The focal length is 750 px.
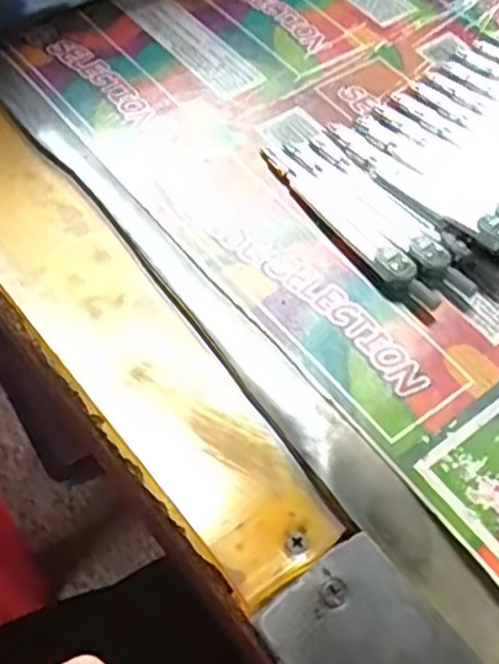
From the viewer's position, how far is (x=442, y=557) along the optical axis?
25.8 cm

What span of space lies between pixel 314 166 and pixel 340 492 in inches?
6.20

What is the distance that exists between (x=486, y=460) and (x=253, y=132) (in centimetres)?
18.6

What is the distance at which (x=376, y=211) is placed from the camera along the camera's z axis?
1.102 feet

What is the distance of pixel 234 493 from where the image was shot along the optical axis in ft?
0.865

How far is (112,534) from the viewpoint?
0.911 meters

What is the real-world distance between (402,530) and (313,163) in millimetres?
174

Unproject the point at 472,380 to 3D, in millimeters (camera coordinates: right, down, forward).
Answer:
(86, 19, 298)

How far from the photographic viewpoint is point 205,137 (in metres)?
0.360

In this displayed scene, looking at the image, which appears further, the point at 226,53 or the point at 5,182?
the point at 226,53

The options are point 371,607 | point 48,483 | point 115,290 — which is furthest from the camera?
point 48,483

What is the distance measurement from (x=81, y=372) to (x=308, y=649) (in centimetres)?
12.5

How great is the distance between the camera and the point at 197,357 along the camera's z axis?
0.289 m

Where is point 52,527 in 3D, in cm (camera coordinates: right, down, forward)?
(-23.9, 23.7, 90.5)

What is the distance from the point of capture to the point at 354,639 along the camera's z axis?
0.233m

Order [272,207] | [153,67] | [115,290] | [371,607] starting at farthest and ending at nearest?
[153,67] > [272,207] > [115,290] > [371,607]

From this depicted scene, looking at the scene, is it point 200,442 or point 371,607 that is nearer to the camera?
point 371,607

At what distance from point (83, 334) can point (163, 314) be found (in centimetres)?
3.2

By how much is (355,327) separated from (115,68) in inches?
7.32

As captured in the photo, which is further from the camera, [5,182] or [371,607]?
[5,182]

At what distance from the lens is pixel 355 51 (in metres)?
0.407

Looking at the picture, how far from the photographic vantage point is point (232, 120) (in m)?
0.367

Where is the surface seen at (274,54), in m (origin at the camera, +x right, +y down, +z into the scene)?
(0.013, -0.146, 0.397)
